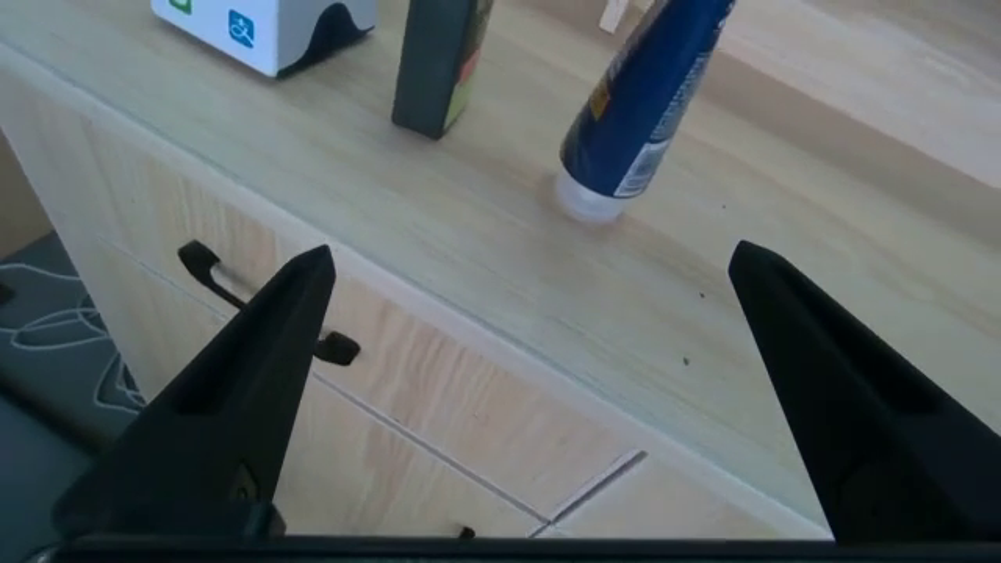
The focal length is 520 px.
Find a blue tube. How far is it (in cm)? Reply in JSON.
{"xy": [642, 94], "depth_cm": 23.8}
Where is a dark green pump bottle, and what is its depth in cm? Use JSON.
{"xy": [438, 63], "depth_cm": 29.2}
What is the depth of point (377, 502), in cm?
54.9
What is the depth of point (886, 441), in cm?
7.3
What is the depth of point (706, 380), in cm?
27.4
